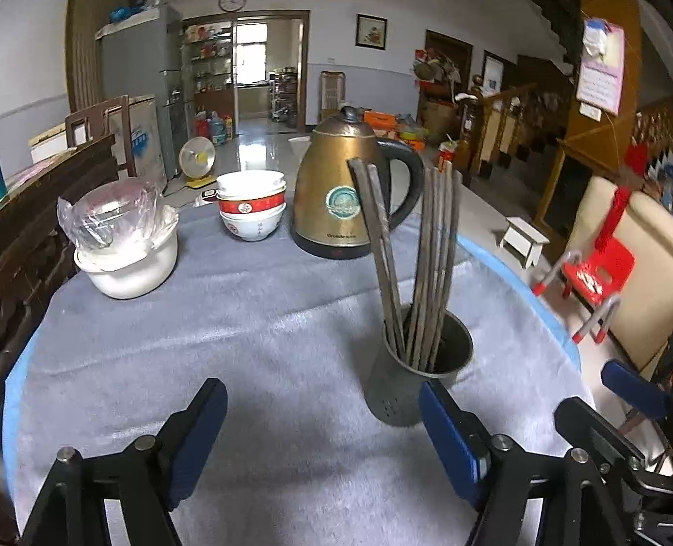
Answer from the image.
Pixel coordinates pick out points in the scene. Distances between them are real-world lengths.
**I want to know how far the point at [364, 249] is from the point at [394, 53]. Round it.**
187 inches

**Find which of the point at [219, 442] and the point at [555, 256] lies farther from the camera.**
The point at [555, 256]

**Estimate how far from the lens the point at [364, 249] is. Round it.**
19 inches

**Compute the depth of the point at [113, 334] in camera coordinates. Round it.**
12 inches

